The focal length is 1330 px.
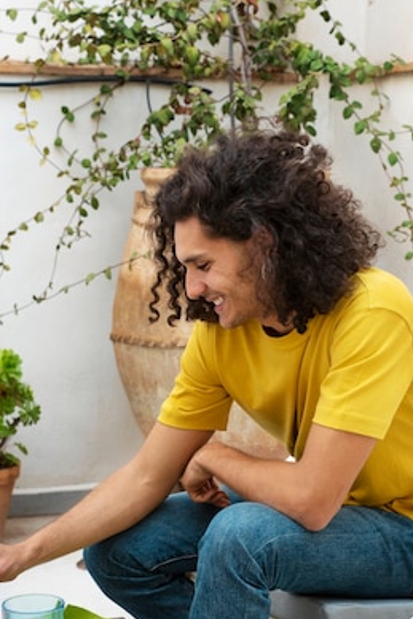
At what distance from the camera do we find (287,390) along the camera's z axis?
216cm

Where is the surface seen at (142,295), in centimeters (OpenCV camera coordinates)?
(-19, -4, 395)

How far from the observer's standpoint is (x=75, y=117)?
4.20 metres

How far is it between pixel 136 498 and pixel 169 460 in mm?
85

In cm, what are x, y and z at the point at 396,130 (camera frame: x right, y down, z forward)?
(59, -56, 409)

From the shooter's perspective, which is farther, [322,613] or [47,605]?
[322,613]

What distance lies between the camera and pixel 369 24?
4.31 m

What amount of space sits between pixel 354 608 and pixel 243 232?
599mm

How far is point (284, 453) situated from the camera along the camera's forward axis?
154 inches

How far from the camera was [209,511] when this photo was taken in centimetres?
230

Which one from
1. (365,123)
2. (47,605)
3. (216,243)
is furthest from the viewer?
(365,123)

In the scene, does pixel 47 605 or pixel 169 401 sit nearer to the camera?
pixel 47 605

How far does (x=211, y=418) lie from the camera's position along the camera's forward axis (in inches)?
89.5

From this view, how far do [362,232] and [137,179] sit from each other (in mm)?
2224

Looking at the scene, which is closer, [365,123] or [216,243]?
[216,243]

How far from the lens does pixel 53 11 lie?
3.95m

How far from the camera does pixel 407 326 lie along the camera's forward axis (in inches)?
80.8

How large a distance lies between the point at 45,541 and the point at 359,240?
0.68 m

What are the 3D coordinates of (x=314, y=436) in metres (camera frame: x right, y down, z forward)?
(0.16, 0.19, 2.00)

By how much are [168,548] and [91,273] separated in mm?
2084

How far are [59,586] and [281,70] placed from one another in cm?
181

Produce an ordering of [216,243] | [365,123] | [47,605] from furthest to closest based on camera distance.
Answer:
[365,123]
[216,243]
[47,605]

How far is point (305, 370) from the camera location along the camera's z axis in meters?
2.13
